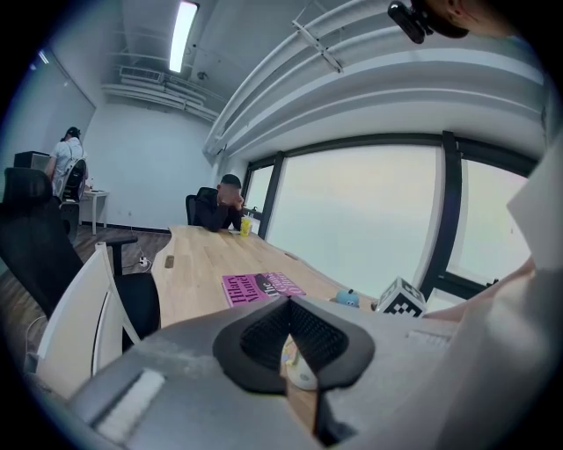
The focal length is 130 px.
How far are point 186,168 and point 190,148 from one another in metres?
0.431

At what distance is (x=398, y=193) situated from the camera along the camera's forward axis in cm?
70.7

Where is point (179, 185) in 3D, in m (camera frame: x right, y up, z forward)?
(-2.191, 0.850, 2.325)

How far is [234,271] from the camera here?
0.513 m

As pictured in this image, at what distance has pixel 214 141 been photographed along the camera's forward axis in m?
1.984

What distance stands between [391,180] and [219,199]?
134.4 cm

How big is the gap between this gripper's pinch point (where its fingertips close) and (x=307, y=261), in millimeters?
1163

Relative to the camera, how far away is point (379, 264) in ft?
2.512

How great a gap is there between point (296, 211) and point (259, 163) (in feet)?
3.730

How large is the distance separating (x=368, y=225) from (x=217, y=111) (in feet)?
11.008

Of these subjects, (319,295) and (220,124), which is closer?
(319,295)

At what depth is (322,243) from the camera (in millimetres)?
1123

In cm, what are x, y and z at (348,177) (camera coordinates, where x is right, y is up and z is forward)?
(53.4, 40.2, 98.9)

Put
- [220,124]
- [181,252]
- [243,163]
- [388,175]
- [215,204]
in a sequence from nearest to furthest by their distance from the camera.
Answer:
1. [181,252]
2. [388,175]
3. [215,204]
4. [220,124]
5. [243,163]

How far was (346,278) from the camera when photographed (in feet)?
3.049

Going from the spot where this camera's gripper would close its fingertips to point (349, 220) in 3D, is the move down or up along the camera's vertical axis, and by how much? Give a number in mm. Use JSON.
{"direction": "up", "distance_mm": 98}

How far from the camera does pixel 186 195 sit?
2.450m

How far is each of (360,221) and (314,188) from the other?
1.788 ft

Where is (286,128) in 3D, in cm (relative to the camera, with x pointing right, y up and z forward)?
(2.6, 95.2, 112.6)

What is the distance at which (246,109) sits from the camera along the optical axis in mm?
1110

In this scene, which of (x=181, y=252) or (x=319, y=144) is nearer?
(x=181, y=252)

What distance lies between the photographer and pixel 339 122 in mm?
794

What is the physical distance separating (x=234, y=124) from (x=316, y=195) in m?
1.392

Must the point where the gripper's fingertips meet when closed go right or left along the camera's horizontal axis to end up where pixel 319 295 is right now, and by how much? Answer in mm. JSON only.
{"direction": "right", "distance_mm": 132}

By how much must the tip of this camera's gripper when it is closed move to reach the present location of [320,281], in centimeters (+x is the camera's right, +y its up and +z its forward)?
(16.9, -21.5, 48.8)

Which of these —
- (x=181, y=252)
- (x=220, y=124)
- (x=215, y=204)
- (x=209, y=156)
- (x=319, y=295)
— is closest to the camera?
(x=319, y=295)

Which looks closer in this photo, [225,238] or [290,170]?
[225,238]
